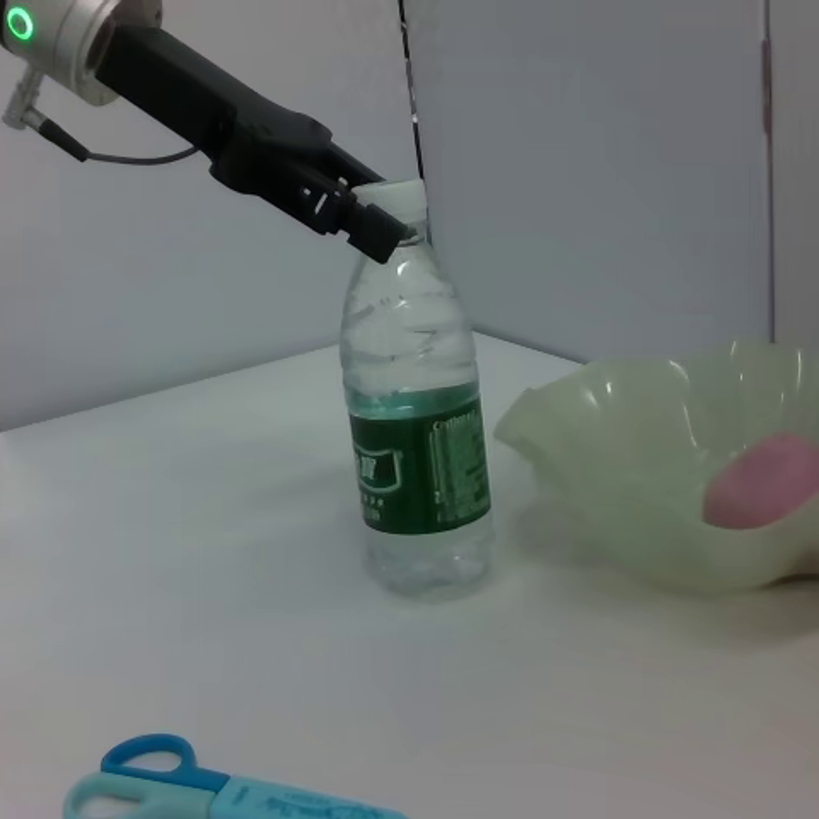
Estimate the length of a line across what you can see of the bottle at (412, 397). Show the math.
Real size ≈ 18.2 cm
Edges: (391, 184), (433, 596)
Size in pixels = √((433 − 391)² + (596 − 184)²) = 414 px
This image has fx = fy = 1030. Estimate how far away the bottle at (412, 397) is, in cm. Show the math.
Depth = focal length × real size ÷ size in pixels = 1030 × 18.2 ÷ 414 = 45.3 cm
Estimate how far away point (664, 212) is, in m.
0.65
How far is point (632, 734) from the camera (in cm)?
36.3
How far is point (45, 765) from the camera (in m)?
0.39
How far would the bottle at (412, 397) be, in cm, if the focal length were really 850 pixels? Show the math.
Depth = focal length × real size ÷ size in pixels = 850 × 18.2 ÷ 414 = 37.4 cm
